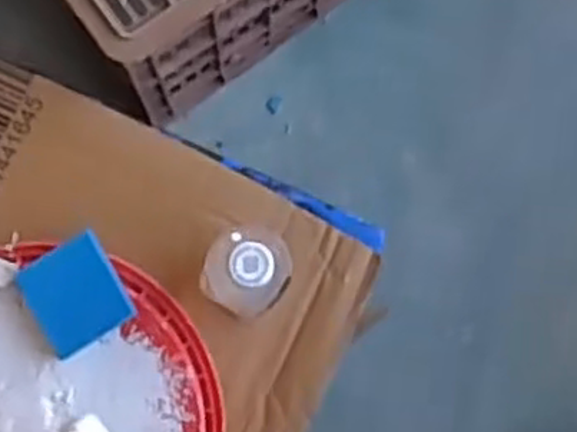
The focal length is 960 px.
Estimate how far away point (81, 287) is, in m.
0.740
